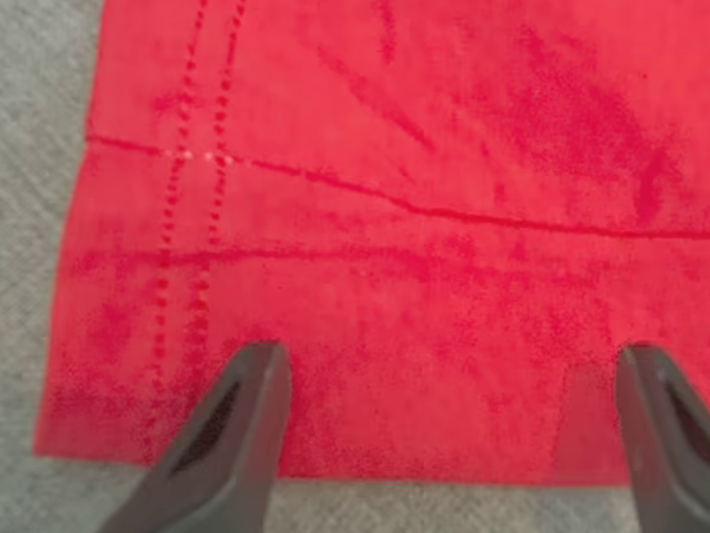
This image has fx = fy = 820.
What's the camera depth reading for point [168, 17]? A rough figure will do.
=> Roughly 115 mm.
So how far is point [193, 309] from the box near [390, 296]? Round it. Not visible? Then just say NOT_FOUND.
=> NOT_FOUND
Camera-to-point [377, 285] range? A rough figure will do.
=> Roughly 104 mm.
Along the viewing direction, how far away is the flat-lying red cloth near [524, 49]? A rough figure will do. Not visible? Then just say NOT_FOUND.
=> Roughly 118 mm.
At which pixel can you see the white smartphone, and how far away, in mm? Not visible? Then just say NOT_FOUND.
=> NOT_FOUND
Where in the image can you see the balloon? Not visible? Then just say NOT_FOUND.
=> NOT_FOUND
